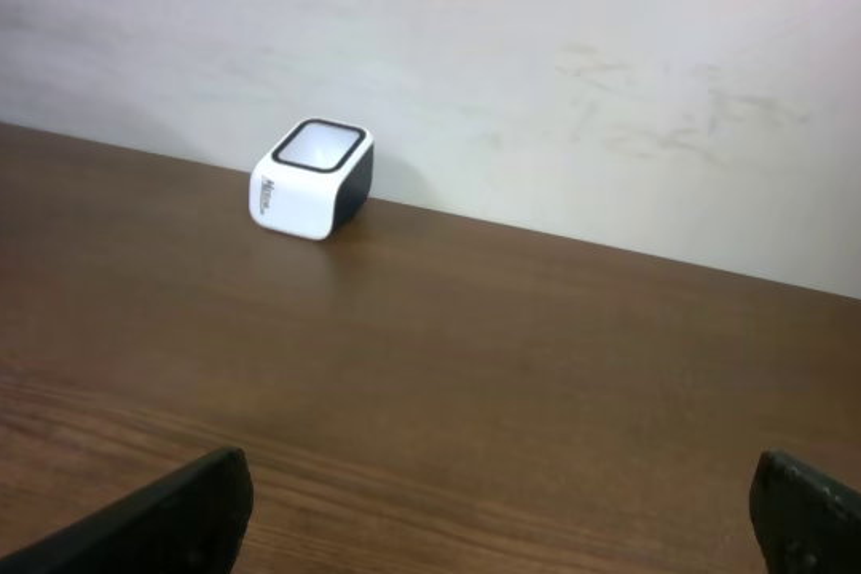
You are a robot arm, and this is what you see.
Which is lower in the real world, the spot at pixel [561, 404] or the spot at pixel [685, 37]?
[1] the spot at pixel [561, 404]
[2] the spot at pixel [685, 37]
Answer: [1]
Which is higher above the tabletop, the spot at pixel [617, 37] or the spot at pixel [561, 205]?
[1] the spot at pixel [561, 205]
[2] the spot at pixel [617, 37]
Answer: [2]
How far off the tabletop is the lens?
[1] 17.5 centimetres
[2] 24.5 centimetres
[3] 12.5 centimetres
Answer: [2]
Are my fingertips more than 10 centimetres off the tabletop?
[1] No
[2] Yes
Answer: [2]
